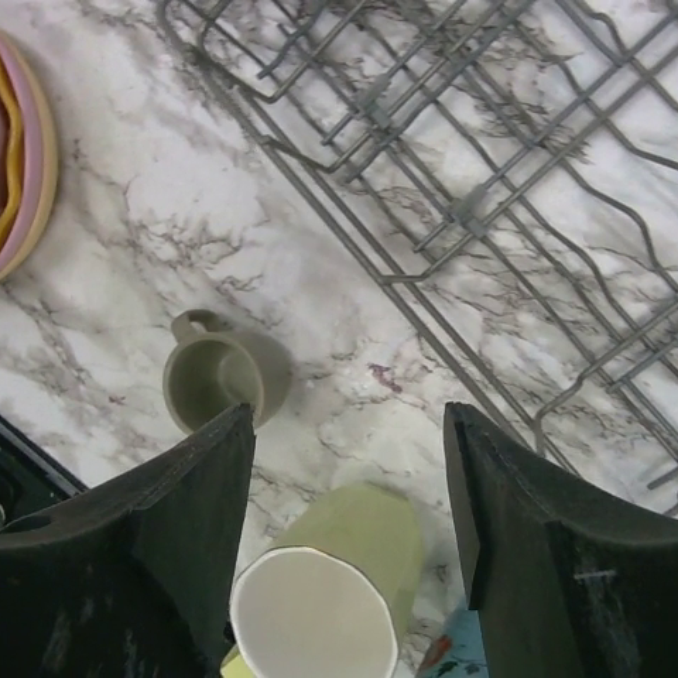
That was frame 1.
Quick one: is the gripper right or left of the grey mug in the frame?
right
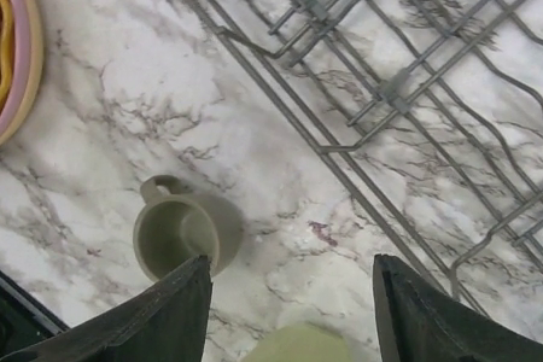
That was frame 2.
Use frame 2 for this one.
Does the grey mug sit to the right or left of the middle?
left
